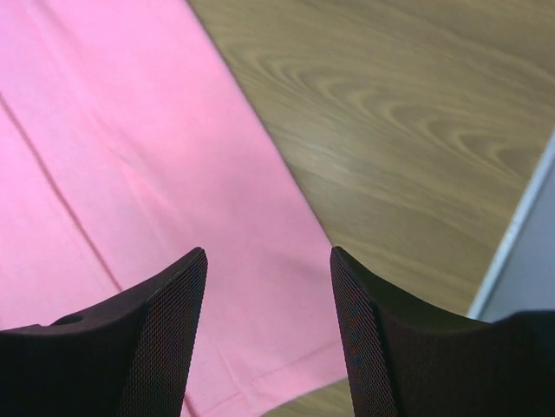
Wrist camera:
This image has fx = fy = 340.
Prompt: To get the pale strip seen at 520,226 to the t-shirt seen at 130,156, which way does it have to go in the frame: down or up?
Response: Up

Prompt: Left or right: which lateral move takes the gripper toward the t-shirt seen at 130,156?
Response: Left

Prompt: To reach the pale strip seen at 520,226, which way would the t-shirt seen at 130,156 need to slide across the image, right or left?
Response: Right

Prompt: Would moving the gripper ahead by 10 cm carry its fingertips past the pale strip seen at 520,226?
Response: Yes

